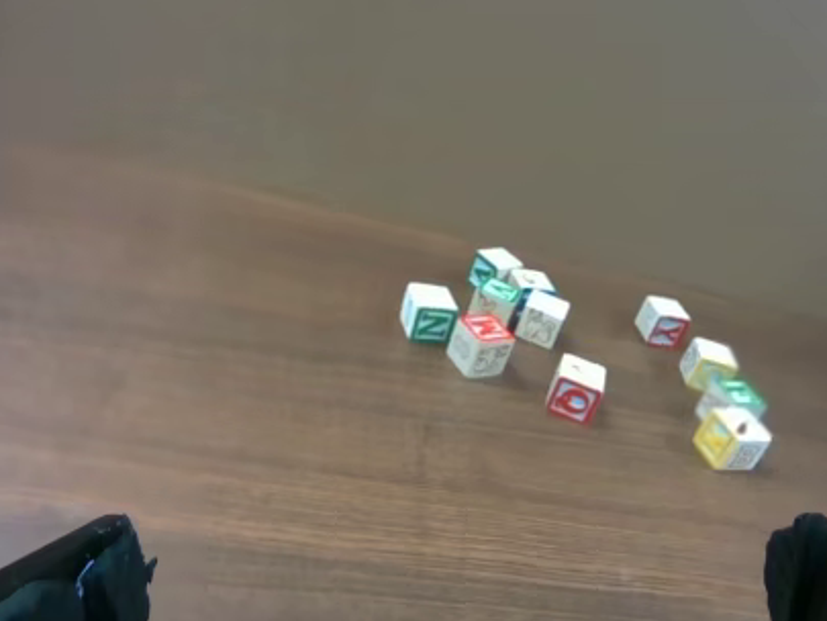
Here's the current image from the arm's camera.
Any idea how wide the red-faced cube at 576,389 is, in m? 0.031 m
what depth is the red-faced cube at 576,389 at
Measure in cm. 41.8 cm
